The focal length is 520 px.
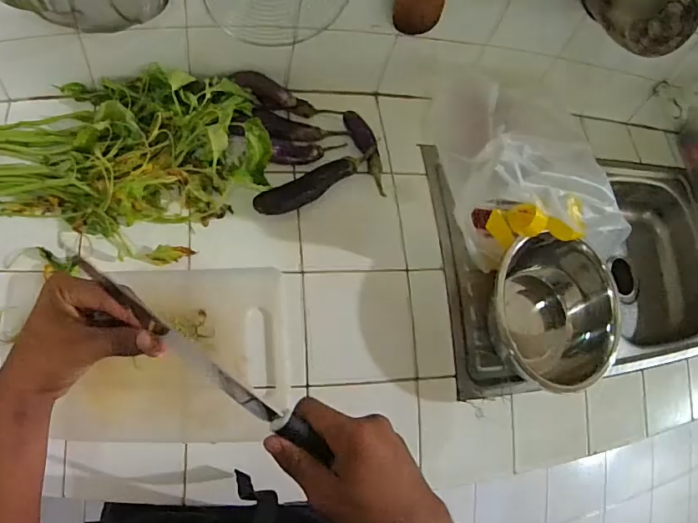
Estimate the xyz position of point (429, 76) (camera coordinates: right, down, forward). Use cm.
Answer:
(14.7, -29.3, 80.8)

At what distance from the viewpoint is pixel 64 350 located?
315 millimetres

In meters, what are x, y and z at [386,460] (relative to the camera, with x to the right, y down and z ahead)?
(0.033, 0.134, 0.337)

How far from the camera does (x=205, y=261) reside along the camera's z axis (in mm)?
674

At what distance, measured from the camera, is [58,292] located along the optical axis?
0.325 meters

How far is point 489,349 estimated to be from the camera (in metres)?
0.743

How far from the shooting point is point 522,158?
2.178 feet

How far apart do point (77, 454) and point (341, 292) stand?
0.409 m

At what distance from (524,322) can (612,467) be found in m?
1.371

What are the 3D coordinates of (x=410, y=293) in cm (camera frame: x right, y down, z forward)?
(9.0, 4.5, 73.7)

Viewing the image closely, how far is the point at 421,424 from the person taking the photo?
673 millimetres

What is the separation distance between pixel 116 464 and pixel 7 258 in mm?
329

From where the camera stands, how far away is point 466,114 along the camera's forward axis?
29.95 inches

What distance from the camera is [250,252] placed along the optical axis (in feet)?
2.287

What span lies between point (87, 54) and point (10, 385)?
53.4cm

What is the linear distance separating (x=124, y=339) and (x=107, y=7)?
1.434ft

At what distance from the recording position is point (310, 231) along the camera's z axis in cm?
73.4
